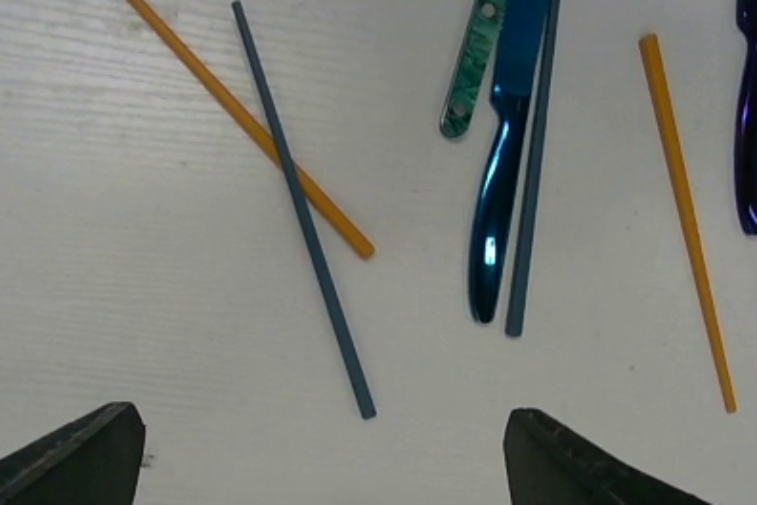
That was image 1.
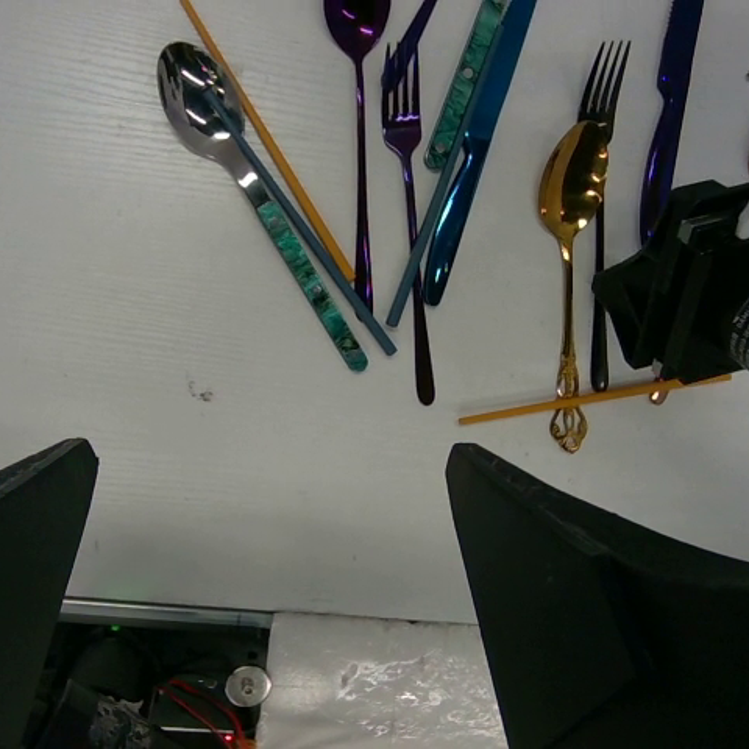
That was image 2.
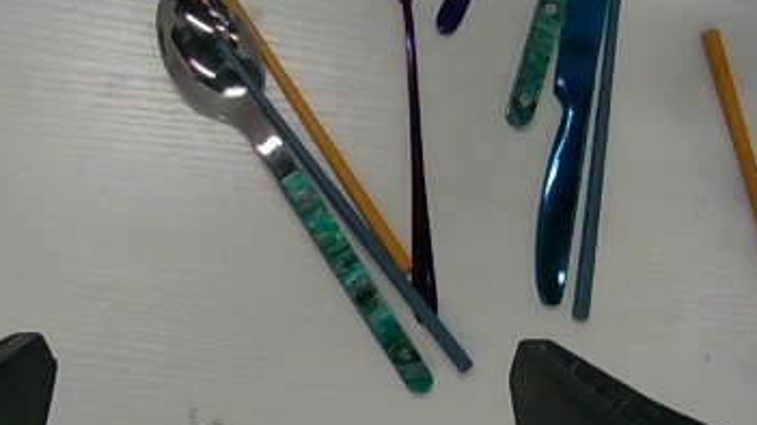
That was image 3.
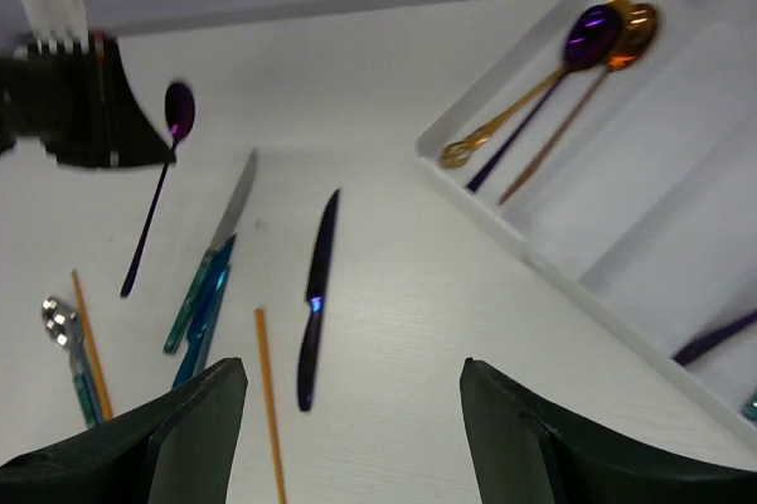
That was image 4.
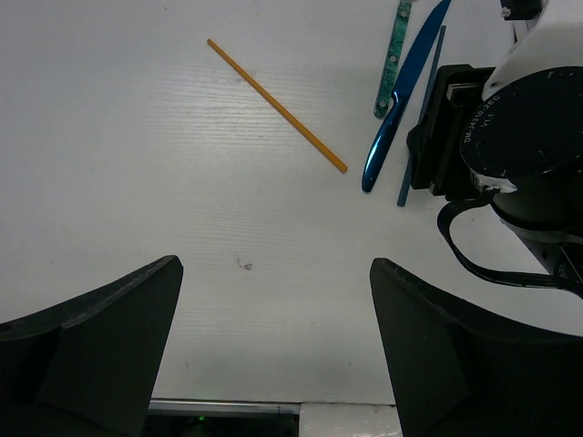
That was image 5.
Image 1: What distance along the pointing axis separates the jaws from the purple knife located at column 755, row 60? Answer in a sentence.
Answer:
In the gripper's forward direction, the gap from the tips to the purple knife located at column 755, row 60 measures 25 cm.
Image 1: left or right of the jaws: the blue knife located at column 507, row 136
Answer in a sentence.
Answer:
Relative to the gripper, the blue knife located at column 507, row 136 is on the right.
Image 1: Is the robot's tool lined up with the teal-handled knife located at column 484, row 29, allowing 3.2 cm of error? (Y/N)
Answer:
N
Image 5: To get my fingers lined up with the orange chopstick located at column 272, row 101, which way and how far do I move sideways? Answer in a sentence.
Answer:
The side-to-side move that centers the gripper on the orange chopstick located at column 272, row 101 is 1 cm to the left.
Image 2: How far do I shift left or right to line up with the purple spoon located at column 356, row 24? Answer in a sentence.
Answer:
Lining my fingers up with the purple spoon located at column 356, row 24 takes a sideways move of 4 cm to the right.
